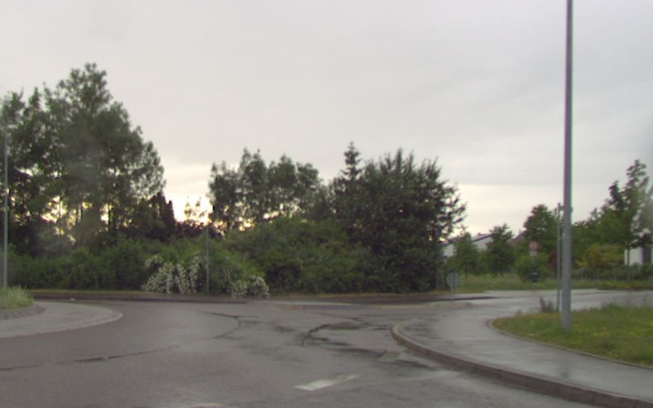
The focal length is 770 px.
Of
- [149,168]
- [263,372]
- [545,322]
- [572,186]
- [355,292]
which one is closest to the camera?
[263,372]

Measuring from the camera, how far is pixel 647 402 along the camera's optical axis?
8984 millimetres

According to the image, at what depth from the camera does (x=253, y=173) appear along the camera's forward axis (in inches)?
2099

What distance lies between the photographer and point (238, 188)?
53968 mm

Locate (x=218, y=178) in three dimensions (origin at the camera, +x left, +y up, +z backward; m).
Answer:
(7.21, 1.70, -51.65)

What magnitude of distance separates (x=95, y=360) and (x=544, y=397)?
5.93 meters

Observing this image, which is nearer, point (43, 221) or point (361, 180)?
point (43, 221)

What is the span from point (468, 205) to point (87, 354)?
35808 mm

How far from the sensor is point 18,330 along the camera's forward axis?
1375 cm

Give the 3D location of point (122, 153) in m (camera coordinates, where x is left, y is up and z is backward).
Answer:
(11.47, 2.83, -42.69)

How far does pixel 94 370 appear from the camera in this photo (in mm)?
9611

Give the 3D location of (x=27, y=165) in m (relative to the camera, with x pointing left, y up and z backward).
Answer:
(16.86, 2.22, -41.86)

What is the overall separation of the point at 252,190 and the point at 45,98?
16.8 meters

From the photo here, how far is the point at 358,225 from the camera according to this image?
4275 centimetres

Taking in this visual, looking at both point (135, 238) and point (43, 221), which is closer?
point (43, 221)

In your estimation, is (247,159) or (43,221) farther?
(247,159)

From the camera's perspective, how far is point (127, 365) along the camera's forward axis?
10362mm

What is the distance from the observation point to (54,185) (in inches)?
1561

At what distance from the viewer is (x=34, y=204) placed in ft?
127

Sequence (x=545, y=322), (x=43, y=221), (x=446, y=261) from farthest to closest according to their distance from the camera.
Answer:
1. (x=446, y=261)
2. (x=43, y=221)
3. (x=545, y=322)

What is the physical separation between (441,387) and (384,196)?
34671 mm

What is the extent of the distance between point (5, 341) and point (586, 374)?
8792 millimetres

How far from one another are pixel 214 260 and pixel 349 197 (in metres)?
11.7
